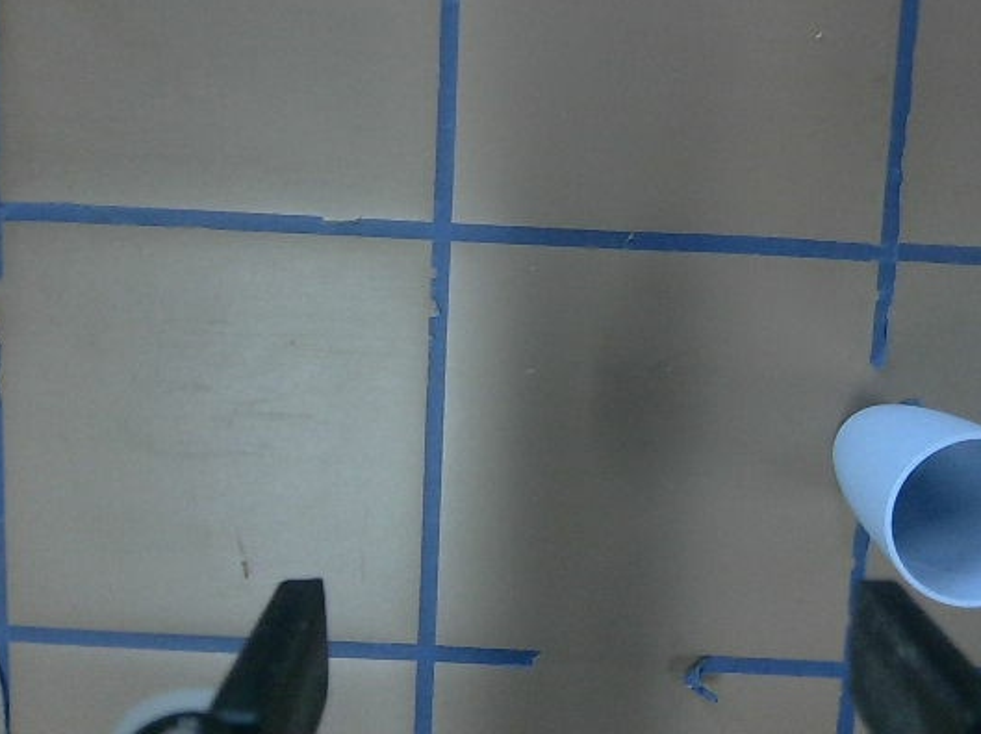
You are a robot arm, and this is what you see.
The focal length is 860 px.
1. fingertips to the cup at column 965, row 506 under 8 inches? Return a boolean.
false
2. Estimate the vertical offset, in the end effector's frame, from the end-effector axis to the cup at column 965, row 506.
3.2 inches down
